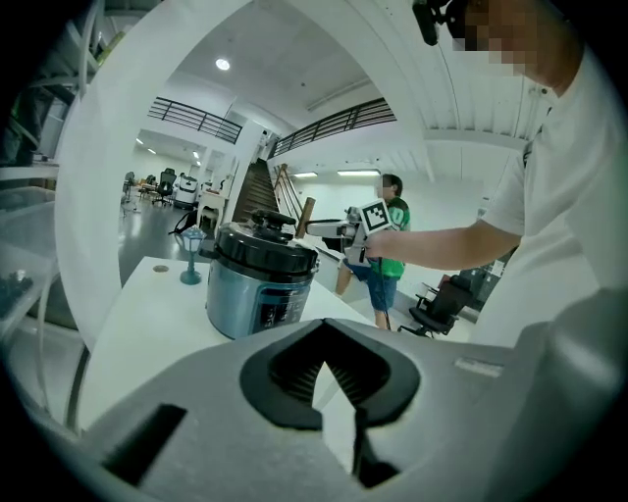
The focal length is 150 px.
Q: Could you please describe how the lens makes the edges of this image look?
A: Curved, with dark corners
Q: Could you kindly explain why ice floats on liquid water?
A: Ice floats because water expands as it freezes, making ice less dense than liquid water.
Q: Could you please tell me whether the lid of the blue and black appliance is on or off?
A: It is on
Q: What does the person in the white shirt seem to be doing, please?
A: Holding a gripper device near the table
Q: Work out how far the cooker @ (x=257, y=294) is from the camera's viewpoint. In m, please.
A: Approx. 0.24 m.
